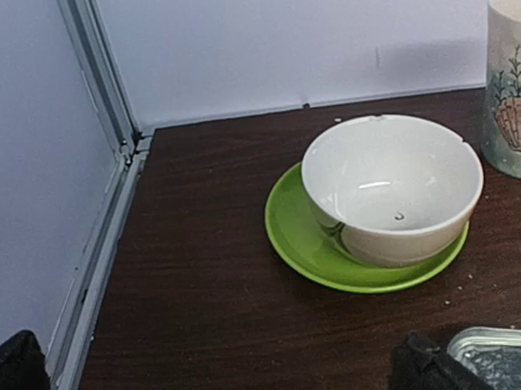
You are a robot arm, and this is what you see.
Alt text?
A white bowl rests on a green saucer on a dark wooden table.
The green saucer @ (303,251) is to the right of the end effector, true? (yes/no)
yes
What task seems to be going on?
Placing or picking up a bowl
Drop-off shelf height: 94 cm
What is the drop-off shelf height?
The drop-off shelf height is 94 cm.
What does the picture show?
A white bowl sits on a green saucer on a dark wood-grain table, with a decorated cup-like object at the right, part of a metallic tray-like item at the lower right, and pale panels behind.
